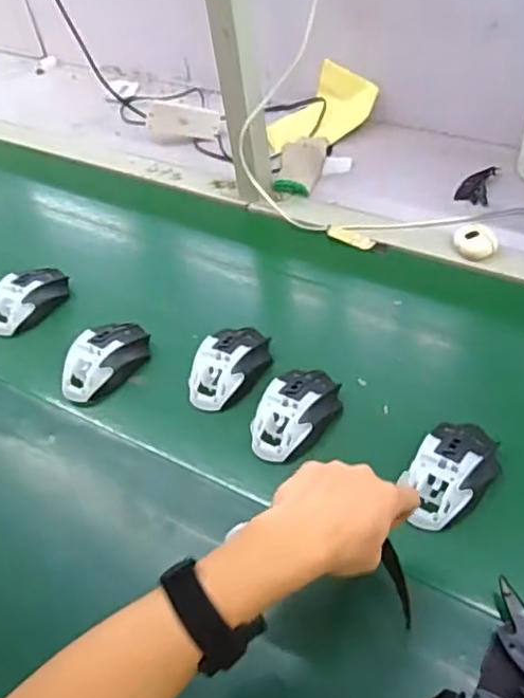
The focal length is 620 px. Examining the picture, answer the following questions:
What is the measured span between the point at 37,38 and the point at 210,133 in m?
0.58

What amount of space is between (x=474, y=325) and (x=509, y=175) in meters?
0.28

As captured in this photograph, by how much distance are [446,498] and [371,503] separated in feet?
0.49

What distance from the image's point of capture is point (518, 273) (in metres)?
0.74

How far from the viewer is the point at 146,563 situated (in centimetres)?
55.4

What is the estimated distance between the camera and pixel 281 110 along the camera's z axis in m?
1.11

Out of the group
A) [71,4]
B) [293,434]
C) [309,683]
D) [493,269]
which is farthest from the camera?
[71,4]

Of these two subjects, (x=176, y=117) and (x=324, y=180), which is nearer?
(x=324, y=180)

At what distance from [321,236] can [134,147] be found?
16.29 inches

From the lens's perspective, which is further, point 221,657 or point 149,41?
point 149,41

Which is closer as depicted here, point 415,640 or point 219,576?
point 219,576

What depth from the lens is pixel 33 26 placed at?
137.2cm

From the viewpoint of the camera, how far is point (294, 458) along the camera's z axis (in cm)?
59.5

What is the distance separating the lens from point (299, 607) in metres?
0.47

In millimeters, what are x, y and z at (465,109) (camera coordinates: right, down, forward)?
(329, -382, 1029)

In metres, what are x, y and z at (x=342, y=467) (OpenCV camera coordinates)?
(0.058, 0.086, 0.436)

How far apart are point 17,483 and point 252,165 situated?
1.692 ft

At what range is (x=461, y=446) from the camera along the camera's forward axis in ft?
1.79

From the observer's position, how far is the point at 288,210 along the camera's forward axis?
87.9cm

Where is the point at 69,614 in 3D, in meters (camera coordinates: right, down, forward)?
(-0.167, 0.232, 0.531)

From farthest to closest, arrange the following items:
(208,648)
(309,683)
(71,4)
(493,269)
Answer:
(71,4)
(493,269)
(309,683)
(208,648)

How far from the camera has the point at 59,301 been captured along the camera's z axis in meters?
0.82

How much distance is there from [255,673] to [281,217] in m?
0.60
